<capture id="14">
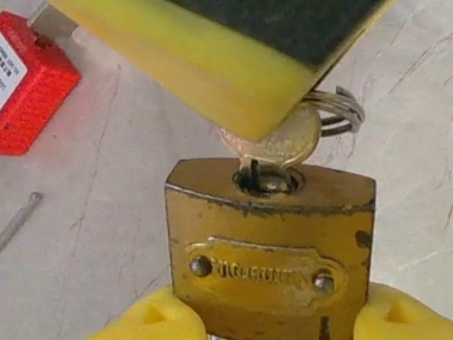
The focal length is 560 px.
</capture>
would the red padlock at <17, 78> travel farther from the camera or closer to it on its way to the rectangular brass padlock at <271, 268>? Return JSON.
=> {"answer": "closer"}
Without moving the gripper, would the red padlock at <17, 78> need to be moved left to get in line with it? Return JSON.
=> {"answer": false}
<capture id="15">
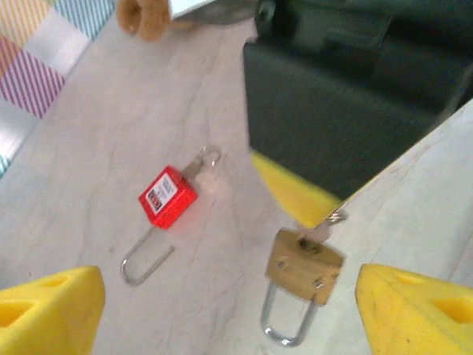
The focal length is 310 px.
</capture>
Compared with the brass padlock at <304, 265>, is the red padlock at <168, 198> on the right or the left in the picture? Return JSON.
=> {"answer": "left"}
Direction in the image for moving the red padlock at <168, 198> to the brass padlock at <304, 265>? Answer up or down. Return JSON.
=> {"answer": "down"}
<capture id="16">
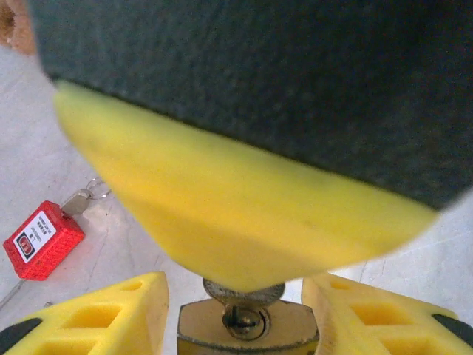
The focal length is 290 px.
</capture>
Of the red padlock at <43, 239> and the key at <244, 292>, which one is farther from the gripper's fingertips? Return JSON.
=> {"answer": "red padlock"}
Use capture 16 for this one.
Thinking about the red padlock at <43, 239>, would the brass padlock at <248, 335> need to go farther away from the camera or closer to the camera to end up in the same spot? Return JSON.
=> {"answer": "farther"}
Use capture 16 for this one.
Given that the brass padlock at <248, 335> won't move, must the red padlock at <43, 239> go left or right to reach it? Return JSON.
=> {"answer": "right"}
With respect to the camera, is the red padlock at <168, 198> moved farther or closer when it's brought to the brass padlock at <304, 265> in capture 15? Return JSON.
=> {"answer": "closer"}
